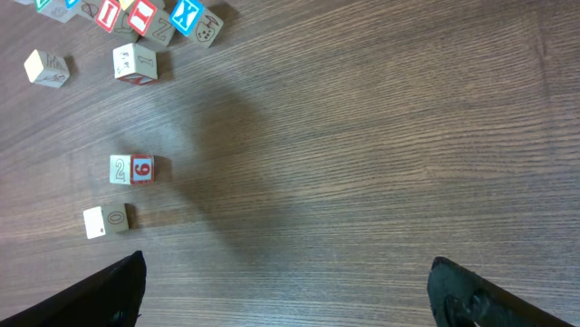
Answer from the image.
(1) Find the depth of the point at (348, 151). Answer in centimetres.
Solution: 23.3
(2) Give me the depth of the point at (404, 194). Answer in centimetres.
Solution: 21.7
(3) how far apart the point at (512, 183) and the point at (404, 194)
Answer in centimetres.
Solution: 6.7
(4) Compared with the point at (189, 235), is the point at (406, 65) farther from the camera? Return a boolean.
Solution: False
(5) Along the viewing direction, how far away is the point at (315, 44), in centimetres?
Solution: 24.4
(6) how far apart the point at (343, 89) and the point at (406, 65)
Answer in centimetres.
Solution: 4.8
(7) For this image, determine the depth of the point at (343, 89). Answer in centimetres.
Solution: 23.4
